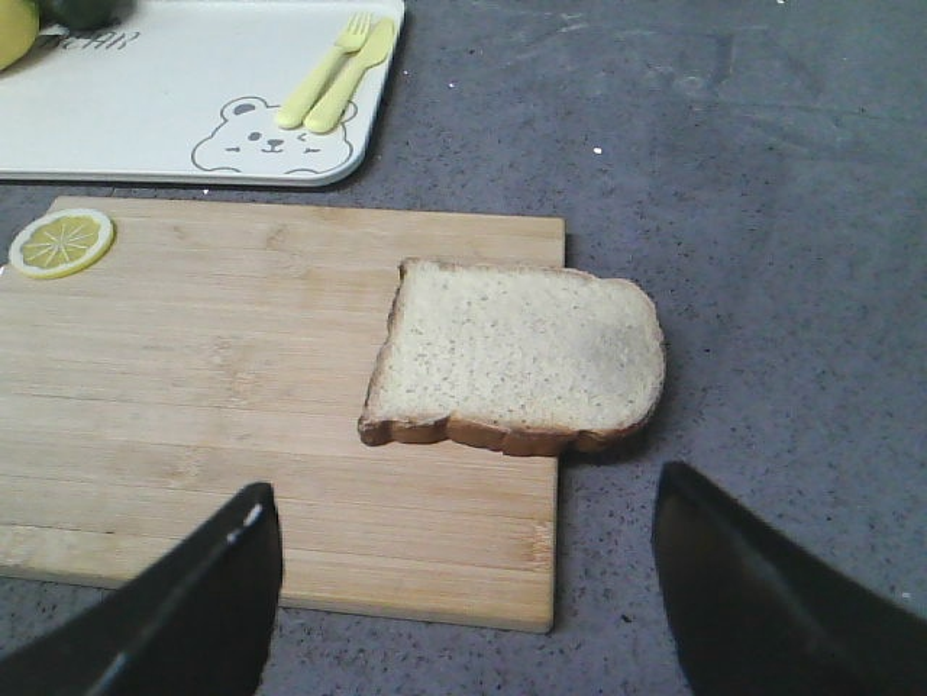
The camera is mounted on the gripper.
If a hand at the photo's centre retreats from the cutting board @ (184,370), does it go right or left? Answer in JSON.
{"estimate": "right"}
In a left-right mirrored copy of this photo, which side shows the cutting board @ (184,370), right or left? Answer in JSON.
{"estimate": "right"}
